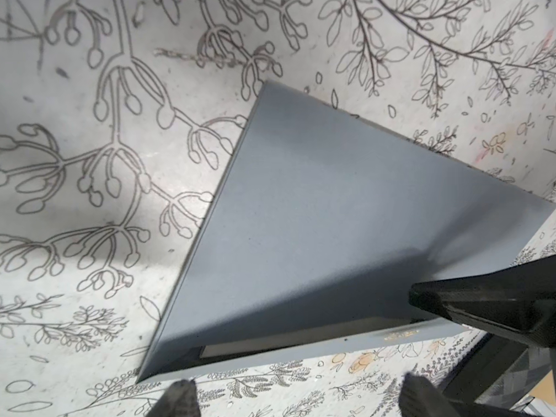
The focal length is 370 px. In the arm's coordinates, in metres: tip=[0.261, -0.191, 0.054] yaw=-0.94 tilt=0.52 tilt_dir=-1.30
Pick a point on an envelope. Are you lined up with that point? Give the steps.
Envelope: at (330, 205)
Where the gripper would land: (232, 268)
Gap right in the image ≈ 0.037 m
Gap up in the image ≈ 0.012 m
Image right, in the arm's axes = (cos(yaw), sin(yaw)) = (cos(-0.94), sin(-0.94)) = (0.590, -0.808)
Image up, in the arm's axes = (-sin(yaw), cos(yaw)) = (0.808, 0.590)
Move = gap right * image right + gap up * image up = 0.037 * (0.590, -0.808) + 0.012 * (0.808, 0.590) = (0.032, -0.023) m
Goal = tip + move = (0.261, -0.191) + (0.032, -0.023) = (0.293, -0.214) m
Distance to move = sqrt(0.032^2 + (-0.023)^2) = 0.039 m
Lined up (within 0.02 m)? 0.039 >= 0.02, so no
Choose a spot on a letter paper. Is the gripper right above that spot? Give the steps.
Letter paper: at (274, 346)
Where the gripper would land: (232, 268)
Gap right in the image ≈ 0.011 m
Gap up in the image ≈ -0.046 m
Image right, in the arm's axes = (cos(yaw), sin(yaw)) = (cos(-0.94), sin(-0.94)) = (0.590, -0.808)
Image up, in the arm's axes = (-sin(yaw), cos(yaw)) = (0.808, 0.590)
Move = gap right * image right + gap up * image up = 0.011 * (0.590, -0.808) + (-0.046) * (0.808, 0.590) = (-0.031, -0.036) m
Goal = tip + move = (0.261, -0.191) + (-0.031, -0.036) = (0.230, -0.227) m
Distance to move = sqrt((-0.031)^2 + (-0.036)^2) = 0.048 m
Lined up (within 0.02 m)? 0.048 >= 0.02, so no
